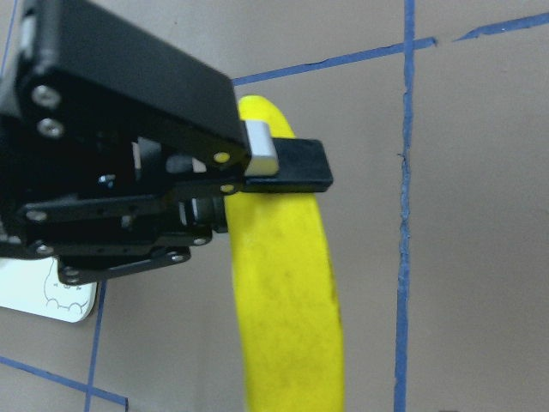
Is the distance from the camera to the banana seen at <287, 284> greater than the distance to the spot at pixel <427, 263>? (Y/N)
N
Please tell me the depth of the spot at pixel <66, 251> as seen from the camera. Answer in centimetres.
The camera is 14.0 cm from the spot at pixel <66, 251>.
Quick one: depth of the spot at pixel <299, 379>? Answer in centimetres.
I'd estimate 14.1 cm.
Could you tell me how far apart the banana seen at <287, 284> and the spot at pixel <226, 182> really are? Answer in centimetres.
It comes to 4.5 cm.
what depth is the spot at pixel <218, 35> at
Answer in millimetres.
That's 517 mm.
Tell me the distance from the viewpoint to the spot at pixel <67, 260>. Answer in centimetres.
Looks like 15.2 cm.
